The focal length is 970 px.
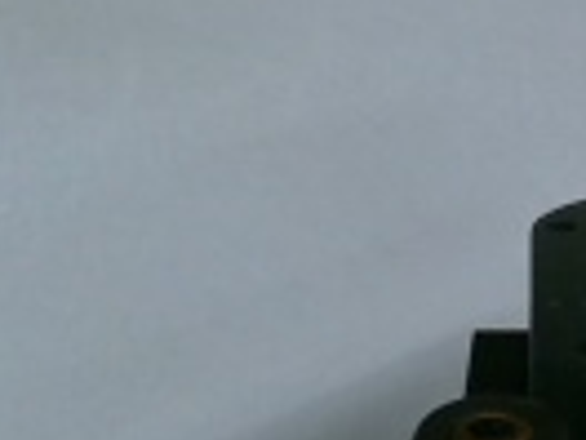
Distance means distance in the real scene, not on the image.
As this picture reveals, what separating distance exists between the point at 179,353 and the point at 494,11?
0.101m

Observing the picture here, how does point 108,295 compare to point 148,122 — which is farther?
point 148,122

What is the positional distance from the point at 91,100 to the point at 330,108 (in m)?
0.041

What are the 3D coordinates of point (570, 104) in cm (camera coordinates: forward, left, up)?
(18.8, -5.5, 2.4)

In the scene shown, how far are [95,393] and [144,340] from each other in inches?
0.41

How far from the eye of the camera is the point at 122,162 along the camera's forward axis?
0.175 meters

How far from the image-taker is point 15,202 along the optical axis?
0.556ft

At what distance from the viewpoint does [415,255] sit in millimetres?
166

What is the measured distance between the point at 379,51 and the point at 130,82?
4.6 centimetres

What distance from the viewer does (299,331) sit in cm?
15.6

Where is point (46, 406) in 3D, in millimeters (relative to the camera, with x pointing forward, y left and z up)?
(148, 33, -26)

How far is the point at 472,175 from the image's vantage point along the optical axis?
0.579ft

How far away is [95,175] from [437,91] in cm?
6.4

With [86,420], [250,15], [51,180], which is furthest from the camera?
[250,15]

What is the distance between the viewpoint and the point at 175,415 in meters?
0.148

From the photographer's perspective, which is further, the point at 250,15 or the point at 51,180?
the point at 250,15

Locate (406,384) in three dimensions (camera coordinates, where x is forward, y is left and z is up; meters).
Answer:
(0.151, -0.018, -0.026)

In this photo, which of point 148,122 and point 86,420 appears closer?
point 86,420

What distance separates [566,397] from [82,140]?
4.66 inches

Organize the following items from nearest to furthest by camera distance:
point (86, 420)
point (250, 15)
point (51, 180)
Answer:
point (86, 420)
point (51, 180)
point (250, 15)

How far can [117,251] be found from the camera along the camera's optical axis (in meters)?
0.164

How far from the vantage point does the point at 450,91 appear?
0.620ft

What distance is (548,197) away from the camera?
17.5cm
